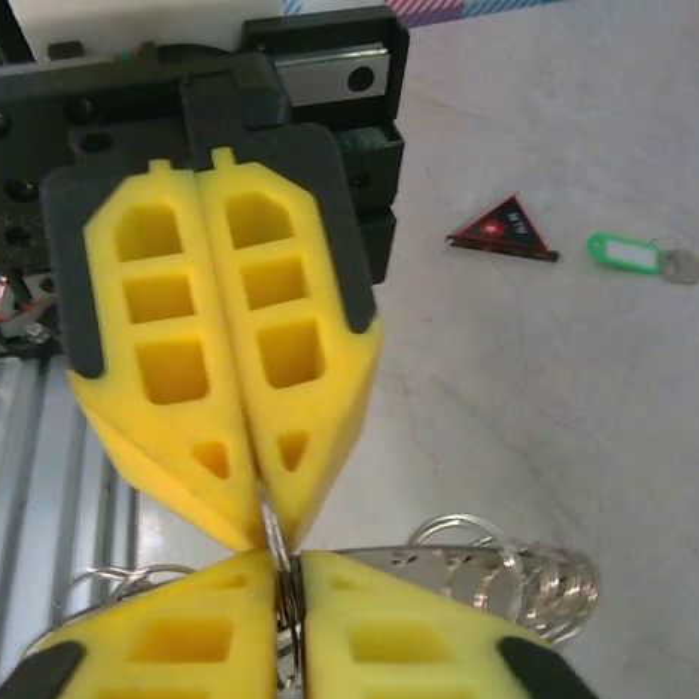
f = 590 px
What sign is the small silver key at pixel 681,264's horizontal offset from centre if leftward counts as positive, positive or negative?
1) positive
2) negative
2)
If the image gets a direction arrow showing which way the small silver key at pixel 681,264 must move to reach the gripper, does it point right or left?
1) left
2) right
1)
